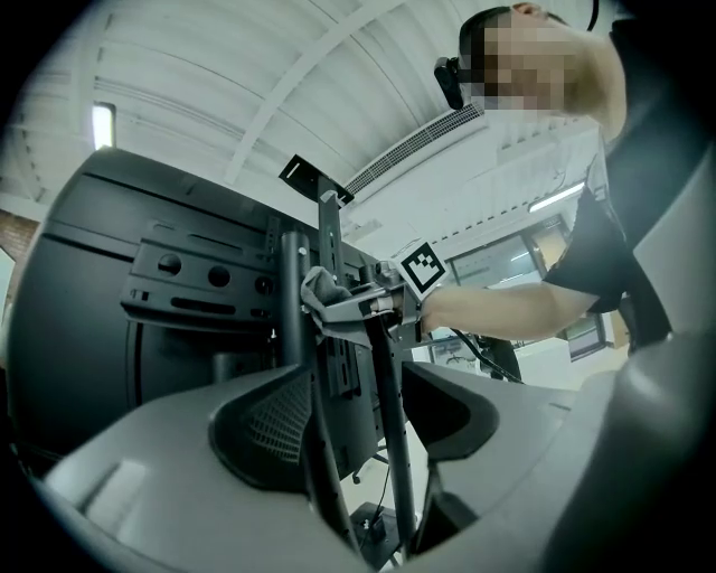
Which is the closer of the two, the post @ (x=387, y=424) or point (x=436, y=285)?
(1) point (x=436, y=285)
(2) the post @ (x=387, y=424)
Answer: 1
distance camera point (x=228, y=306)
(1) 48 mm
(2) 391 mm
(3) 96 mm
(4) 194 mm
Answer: 4
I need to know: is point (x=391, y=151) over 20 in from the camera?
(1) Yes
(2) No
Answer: 1
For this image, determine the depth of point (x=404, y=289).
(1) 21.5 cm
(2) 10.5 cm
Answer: 1
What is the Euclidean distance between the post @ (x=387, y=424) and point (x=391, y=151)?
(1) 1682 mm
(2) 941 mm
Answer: 1
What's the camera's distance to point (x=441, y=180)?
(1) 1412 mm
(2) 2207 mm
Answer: 1
